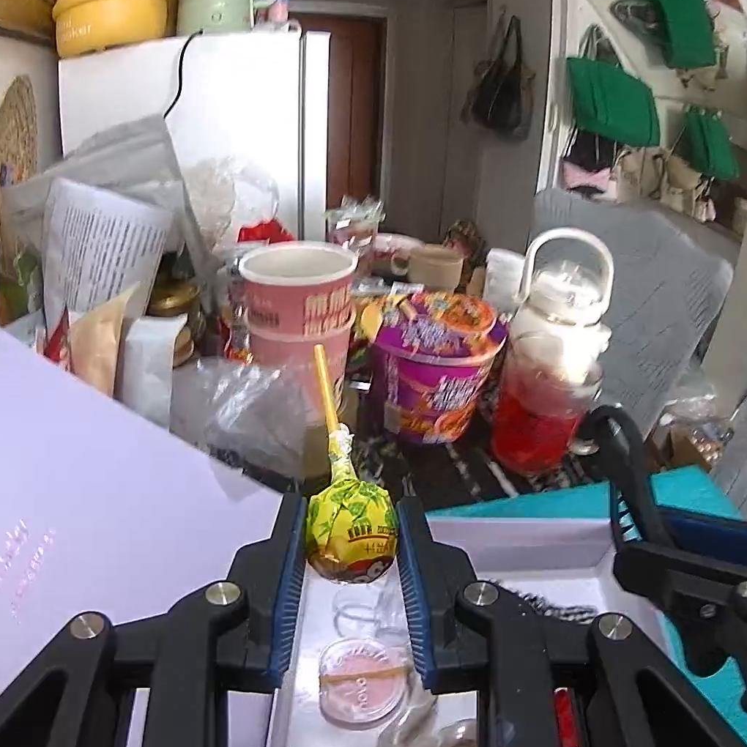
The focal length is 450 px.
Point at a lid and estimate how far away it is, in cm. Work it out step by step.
Location: (428, 326)
Edge pixels: (378, 327), (504, 327)
Apparent size = 504 - 378 = 126 px
Actual size ≈ 11.6 cm
Distance from the camera = focal length * actual size / apparent size = 450 * 11.6 / 126 = 41.4 cm
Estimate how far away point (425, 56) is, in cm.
248.2
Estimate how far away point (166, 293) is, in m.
0.393
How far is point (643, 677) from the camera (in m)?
0.051
